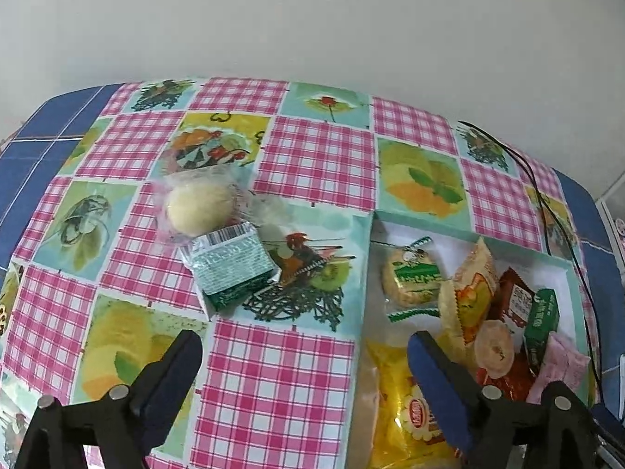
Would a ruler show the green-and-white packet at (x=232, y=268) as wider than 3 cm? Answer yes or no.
Yes.
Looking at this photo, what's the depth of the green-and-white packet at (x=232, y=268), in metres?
0.20 m.
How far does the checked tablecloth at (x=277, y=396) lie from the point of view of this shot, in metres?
0.19 m.
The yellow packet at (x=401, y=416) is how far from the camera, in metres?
0.15 m.
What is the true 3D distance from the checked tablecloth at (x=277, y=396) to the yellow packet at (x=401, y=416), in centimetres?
9 cm.
